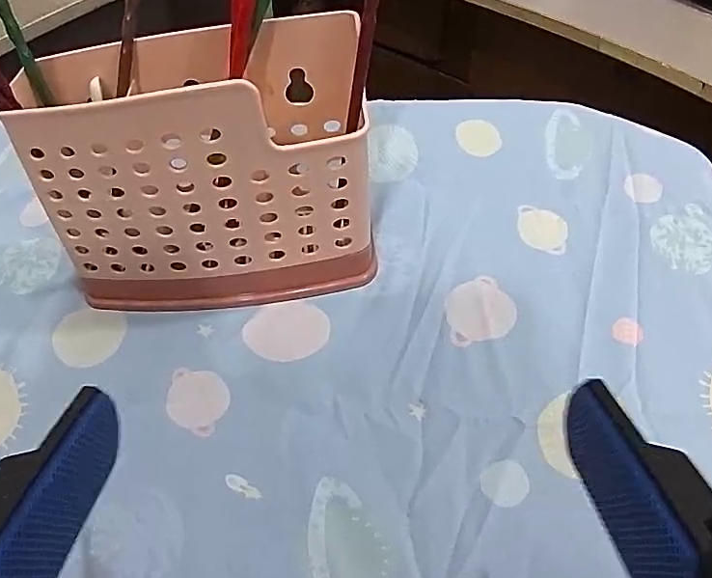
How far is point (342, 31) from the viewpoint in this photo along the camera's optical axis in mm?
290

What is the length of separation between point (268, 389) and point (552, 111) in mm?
303

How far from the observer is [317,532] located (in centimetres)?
26.2

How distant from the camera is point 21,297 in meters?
0.35

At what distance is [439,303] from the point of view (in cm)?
34.4

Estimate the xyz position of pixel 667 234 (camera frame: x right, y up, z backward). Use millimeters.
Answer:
(207, 32, -359)

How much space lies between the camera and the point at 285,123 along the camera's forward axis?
0.33 m

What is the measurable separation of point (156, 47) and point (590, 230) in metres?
0.29

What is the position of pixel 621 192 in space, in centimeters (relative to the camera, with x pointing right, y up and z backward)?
(18.7, 6.4, -38.7)

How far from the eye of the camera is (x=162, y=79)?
303mm

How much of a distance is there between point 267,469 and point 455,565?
0.10m

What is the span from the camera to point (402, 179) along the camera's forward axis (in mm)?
405

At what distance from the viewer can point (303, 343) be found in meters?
0.33

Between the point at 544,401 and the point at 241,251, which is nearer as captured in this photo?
the point at 544,401

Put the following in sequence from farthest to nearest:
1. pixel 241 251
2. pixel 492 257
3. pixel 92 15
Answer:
pixel 92 15
pixel 492 257
pixel 241 251

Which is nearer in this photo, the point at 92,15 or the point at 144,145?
the point at 144,145

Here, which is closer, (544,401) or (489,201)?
(544,401)

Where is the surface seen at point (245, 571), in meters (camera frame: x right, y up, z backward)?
(-0.049, -0.131, -0.250)

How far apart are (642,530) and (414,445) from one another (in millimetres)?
217

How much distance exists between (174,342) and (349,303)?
0.342 ft

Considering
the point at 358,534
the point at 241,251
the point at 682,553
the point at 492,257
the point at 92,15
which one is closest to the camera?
the point at 682,553

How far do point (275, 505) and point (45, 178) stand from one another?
203mm

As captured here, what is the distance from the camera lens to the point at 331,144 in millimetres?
279
